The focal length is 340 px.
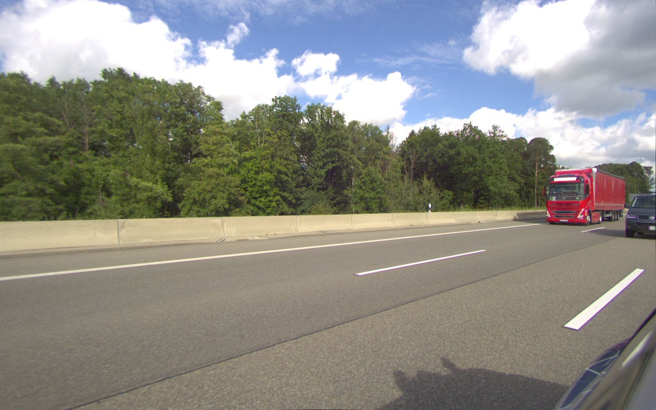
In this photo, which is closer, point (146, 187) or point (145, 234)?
point (145, 234)

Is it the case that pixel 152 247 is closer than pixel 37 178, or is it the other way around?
pixel 152 247

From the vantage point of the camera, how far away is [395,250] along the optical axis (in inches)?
411

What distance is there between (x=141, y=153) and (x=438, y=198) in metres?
47.4

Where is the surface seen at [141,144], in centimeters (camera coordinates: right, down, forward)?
(-2141, -637, 3987)

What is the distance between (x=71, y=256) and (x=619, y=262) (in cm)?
1415

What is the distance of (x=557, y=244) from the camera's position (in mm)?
12176

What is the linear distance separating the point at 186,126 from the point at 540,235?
175 ft

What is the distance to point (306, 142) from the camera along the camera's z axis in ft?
238

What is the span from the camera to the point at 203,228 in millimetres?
12600

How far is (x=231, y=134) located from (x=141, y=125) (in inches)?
583

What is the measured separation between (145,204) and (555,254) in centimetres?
3546

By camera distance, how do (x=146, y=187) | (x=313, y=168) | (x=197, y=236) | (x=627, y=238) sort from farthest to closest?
(x=313, y=168)
(x=146, y=187)
(x=627, y=238)
(x=197, y=236)

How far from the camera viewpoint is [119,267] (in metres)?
7.48

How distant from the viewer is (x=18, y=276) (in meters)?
6.55

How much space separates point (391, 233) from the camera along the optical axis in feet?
52.3

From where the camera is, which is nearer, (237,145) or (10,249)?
(10,249)

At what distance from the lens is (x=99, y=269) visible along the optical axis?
23.8 feet

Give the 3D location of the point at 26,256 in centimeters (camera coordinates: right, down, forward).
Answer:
(-765, 136, 874)

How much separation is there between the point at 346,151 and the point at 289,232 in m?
48.8

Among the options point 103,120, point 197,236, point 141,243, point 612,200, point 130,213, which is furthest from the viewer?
point 103,120

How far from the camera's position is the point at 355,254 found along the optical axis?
9567 millimetres

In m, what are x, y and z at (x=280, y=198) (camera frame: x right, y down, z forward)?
(-6.14, -0.38, 48.15)
